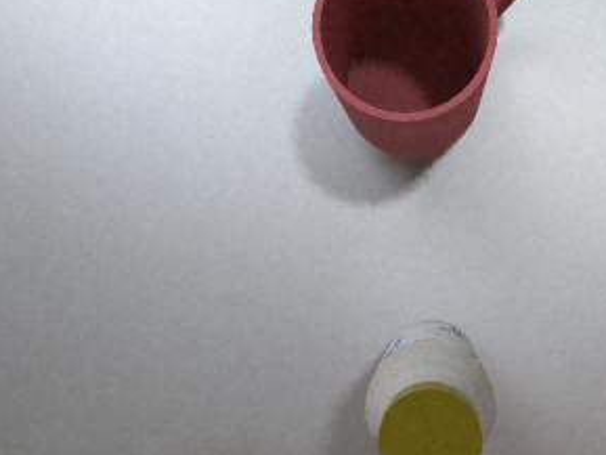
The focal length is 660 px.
Which of the bottle at x=430, y=414 and the mug at x=416, y=36 is at the greater distance from the camera?
mug

For this image, determine the depth of the spot at pixel x=353, y=271. I need it in cm. Digits only.
32.8

Checking: how far is the mug at x=416, y=36 from the bottle at x=430, y=414? I need it in cm. Digits only.
20.6

Estimate the camera's range to the spot at pixel x=592, y=219. I need it in cm. Digits only.
30.7

Tell me which of the spot at pixel x=70, y=118 and the spot at pixel x=577, y=225 sits nearer to the lens.
spot at pixel x=577, y=225

How far into the scene is the spot at pixel x=185, y=330, counting from the camera? I need it in cm. Digits only.
34.3

What's the distance between the spot at pixel x=313, y=246 and the spot at pixel x=577, y=225? I need it in cm. Digits only.
13.2

Has the spot at pixel x=319, y=391 got more than 20cm of space between it and the camera?
yes

